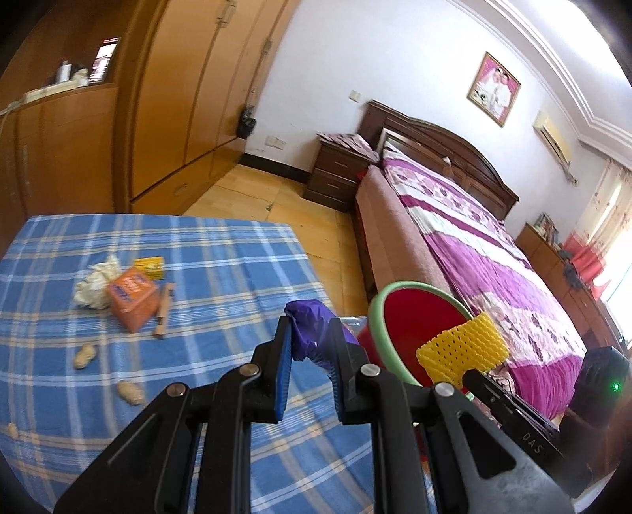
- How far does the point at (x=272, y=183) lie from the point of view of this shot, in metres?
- Looking through the camera, the point at (x=272, y=183) is about 2.001 metres away.
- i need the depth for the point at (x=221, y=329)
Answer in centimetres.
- The point at (x=221, y=329) lies at roughly 25.7 centimetres from the camera.
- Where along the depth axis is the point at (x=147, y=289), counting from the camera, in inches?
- Measured from the camera, the point at (x=147, y=289) is 8.1 inches away.
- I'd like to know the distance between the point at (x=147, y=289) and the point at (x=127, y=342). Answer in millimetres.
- From the point at (x=147, y=289) to the point at (x=127, y=342) it is 65 millimetres.
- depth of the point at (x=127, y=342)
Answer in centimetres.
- The estimated depth of the point at (x=127, y=342) from the camera is 19.0 centimetres.
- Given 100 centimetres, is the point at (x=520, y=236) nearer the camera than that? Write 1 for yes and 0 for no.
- 0
